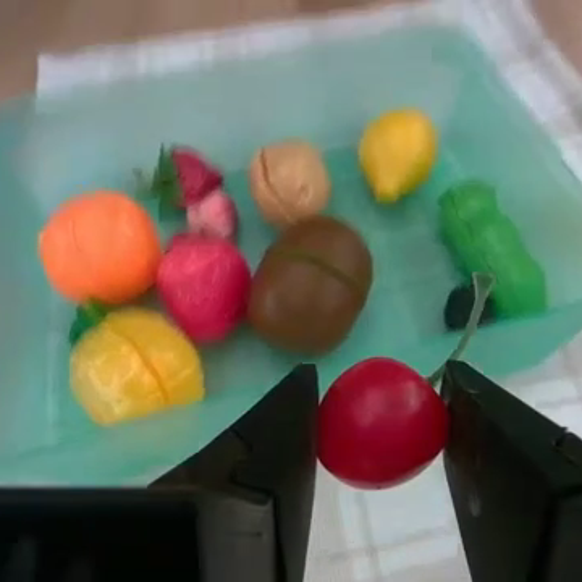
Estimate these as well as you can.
How wide do my fingers need to spread to hold the red cherry at x=383, y=421? Tell me briefly. 2.4 centimetres wide.
The red cherry at x=383, y=421 is how far from the camera? Tell me briefly. Somewhere near 9.1 centimetres.
